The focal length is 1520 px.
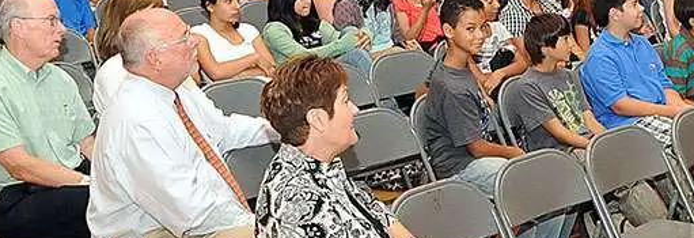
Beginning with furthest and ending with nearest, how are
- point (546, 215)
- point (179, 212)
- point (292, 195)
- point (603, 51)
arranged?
point (603, 51), point (546, 215), point (179, 212), point (292, 195)

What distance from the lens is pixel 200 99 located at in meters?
5.10

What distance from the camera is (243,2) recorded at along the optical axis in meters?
8.59

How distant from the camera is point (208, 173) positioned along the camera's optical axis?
4.45 metres

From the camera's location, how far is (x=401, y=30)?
25.9 feet

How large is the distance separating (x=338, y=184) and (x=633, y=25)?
2.87 meters

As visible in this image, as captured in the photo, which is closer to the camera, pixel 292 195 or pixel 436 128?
pixel 292 195

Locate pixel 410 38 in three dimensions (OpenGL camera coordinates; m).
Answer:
(0.33, 0.41, -7.85)

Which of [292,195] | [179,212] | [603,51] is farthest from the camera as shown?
[603,51]

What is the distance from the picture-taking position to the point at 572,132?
5.98 metres

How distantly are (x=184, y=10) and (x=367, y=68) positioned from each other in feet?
5.48

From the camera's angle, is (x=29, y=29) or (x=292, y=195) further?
(x=29, y=29)

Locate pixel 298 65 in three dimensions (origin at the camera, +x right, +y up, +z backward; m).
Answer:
(-0.12, 0.13, -3.79)

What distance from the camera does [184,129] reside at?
174 inches

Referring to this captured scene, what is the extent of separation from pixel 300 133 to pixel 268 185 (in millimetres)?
148

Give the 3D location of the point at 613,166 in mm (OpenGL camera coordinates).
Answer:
(915, -165, -5189)

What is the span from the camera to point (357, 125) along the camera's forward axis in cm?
543

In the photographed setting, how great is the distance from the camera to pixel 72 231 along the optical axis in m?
4.97

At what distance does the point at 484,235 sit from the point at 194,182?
90 centimetres

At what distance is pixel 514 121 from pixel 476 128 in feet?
1.30

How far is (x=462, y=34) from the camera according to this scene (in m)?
6.02

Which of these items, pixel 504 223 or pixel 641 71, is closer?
pixel 504 223

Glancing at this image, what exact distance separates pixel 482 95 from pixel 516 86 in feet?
0.48
